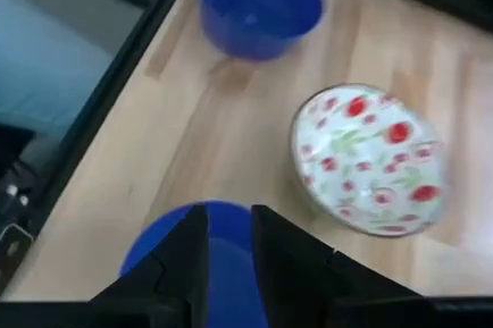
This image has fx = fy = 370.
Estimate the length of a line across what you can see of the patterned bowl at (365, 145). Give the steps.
Actual span ~ 12.0 cm
Edges: (299, 111), (441, 209)
Span in pixels = sqrt((441 - 299)**2 + (209 - 111)**2) = 173 px
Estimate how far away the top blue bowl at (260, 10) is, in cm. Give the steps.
Actual span ~ 10.9 cm
Edges: (201, 10), (322, 10)
Span in pixels = 322 - 201 = 121 px
Depth = focal length * actual span / span in pixels = 370 * 10.9 / 121 = 33.3 cm
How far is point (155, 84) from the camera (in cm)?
32.0
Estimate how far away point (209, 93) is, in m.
0.326
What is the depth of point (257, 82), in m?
0.340
